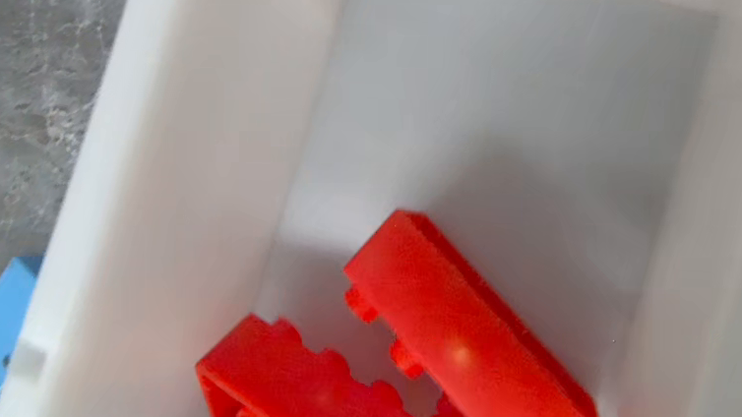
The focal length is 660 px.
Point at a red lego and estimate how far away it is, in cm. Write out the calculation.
Location: (463, 340)
Edge pixels: (439, 384), (515, 315)
Size in the image = √((515 - 439)² + (384 - 315)²) = 103 px
True size ≈ 2.2 cm
Distance = focal length · true size / size in the image = 660 · 2.2 / 103 = 14.1 cm
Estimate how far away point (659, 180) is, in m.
0.17
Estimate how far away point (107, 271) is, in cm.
12.3
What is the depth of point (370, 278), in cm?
15.1
